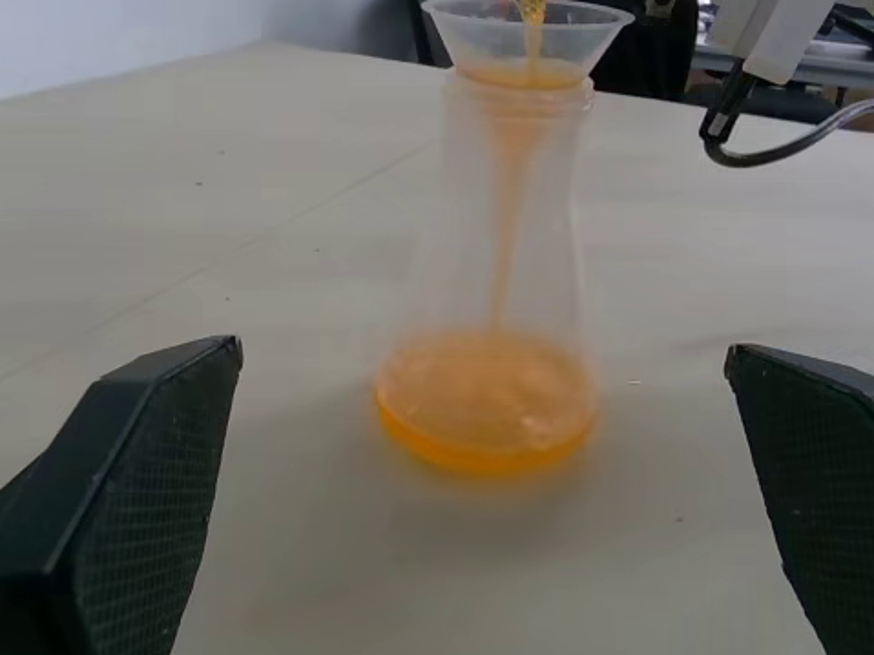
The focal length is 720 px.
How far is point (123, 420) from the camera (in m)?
0.069
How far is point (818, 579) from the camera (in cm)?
7.9
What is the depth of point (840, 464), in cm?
7.6
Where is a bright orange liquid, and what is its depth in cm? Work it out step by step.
Location: (486, 409)
Edge pixels: (376, 401), (592, 401)
Span in pixels = 592 − 376 = 216 px
True span ≈ 8.1 cm
Distance = focal length × true span ÷ span in pixels = 720 × 8.1 ÷ 216 = 27.0 cm
